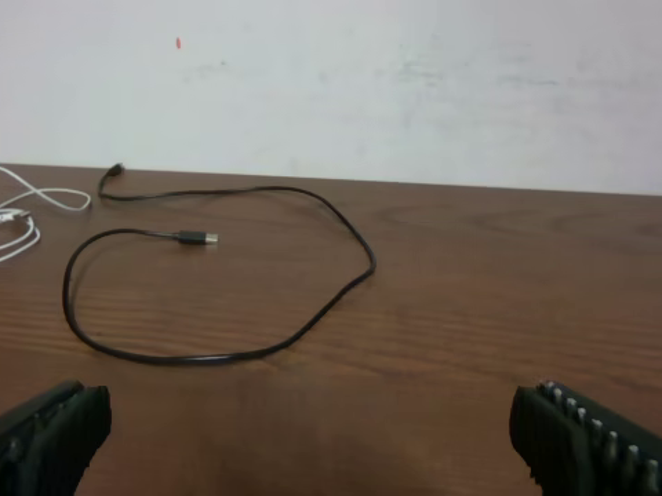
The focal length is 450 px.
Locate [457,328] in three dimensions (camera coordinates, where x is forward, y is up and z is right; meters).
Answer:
(0.369, -0.066, 0.102)

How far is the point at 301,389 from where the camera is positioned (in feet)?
1.002

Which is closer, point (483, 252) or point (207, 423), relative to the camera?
point (207, 423)

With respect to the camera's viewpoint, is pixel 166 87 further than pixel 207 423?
Yes

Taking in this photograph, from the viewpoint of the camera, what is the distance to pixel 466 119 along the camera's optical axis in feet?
1.882

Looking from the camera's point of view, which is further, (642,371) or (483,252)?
(483,252)

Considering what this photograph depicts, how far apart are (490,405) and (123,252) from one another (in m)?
0.354

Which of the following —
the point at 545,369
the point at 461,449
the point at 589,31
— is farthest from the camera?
the point at 589,31

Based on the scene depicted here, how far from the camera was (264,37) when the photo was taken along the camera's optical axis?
532 millimetres

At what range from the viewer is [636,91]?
0.553 m

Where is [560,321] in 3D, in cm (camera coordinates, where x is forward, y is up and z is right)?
(38.4, -6.2, 19.4)

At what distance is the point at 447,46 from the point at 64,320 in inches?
19.46

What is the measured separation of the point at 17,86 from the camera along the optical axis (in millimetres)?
565

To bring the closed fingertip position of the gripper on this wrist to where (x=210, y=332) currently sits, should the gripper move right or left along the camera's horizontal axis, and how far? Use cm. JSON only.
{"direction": "left", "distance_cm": 9.0}

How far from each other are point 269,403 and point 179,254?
0.206 meters

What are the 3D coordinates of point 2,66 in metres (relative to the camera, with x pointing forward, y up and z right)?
(0.553, 0.233, -0.422)

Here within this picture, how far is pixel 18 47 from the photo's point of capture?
0.542m

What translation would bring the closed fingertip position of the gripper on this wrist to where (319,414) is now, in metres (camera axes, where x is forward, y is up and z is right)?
(0.194, -0.073, -0.003)

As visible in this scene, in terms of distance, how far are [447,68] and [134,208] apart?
1.343 feet

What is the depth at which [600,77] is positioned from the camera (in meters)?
0.546

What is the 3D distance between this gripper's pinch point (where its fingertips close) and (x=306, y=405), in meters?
0.212

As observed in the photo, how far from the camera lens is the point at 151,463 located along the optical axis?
0.824 ft

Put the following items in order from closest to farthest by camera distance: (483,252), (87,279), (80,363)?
(80,363)
(87,279)
(483,252)

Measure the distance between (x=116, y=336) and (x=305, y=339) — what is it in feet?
0.477

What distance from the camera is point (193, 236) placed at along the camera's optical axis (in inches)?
18.20

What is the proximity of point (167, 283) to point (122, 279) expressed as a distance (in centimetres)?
4.3

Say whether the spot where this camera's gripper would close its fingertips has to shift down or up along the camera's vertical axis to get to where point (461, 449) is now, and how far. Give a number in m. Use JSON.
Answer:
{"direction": "down", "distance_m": 0.089}
